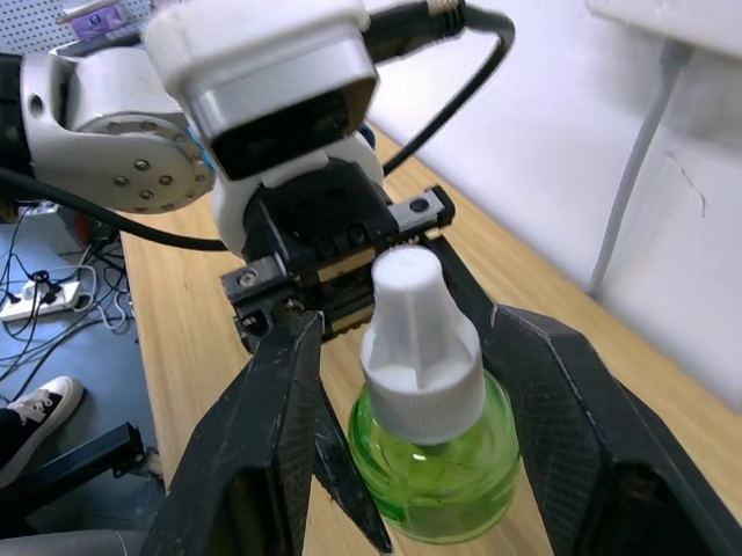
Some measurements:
**Any idea how wide the ribbed white cap at column 421, row 353 is? (in m) Digits only.**
0.025

**distance from camera to the bottle at column 431, row 431? (in m) Digits only.**
0.097

